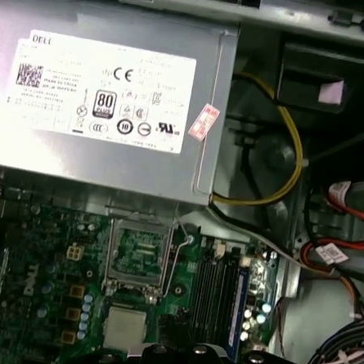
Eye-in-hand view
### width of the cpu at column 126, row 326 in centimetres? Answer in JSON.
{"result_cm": 3.5}

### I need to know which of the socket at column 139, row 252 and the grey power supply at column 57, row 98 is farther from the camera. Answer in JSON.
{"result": "socket"}

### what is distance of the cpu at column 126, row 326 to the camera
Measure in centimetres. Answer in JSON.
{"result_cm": 26.1}

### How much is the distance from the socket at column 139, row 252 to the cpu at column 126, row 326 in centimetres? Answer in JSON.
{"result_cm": 6.0}

